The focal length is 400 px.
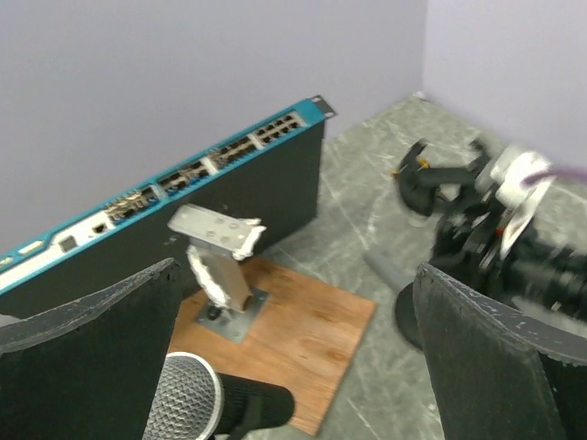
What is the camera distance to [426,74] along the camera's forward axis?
98.2 centimetres

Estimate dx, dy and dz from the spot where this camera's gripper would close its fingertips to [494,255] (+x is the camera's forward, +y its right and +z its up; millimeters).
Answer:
(175, 168, -11)

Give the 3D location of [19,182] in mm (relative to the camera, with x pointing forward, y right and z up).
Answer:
(625, -419, 57)

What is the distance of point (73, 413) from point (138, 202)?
16.07 inches

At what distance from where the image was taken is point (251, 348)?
62.9cm

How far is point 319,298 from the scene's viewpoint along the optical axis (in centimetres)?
66.5

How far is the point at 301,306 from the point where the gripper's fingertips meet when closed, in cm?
52.7

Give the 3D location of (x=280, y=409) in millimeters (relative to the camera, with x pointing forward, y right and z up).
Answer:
(349, -11, -167)

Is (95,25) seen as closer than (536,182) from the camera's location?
No

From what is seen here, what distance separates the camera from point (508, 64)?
30.39 inches

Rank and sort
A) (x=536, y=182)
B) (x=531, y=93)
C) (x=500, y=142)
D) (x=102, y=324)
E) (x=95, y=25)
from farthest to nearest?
(x=500, y=142)
(x=531, y=93)
(x=95, y=25)
(x=536, y=182)
(x=102, y=324)

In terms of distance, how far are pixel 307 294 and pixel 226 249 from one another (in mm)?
265

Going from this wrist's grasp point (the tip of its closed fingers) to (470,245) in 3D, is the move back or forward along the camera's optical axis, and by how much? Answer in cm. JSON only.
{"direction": "forward", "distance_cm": 18.4}

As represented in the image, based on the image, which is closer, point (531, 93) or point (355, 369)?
point (355, 369)

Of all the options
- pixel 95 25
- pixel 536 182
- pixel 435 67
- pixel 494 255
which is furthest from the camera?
pixel 435 67

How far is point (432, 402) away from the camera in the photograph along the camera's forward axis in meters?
0.539

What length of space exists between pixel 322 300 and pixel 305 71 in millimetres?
453

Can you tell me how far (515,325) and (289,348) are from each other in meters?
0.564

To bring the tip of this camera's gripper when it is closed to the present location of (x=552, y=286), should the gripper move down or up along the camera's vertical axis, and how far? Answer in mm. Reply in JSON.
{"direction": "down", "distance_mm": 36}

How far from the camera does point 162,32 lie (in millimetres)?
606

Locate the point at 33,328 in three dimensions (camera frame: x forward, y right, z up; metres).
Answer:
(0.085, -0.054, -0.023)

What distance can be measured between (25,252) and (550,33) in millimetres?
861

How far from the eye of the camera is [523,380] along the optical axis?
0.070 m

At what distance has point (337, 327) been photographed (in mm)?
625

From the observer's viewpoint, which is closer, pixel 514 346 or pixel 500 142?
pixel 514 346

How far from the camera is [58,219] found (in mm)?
694

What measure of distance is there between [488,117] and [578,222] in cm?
32.4
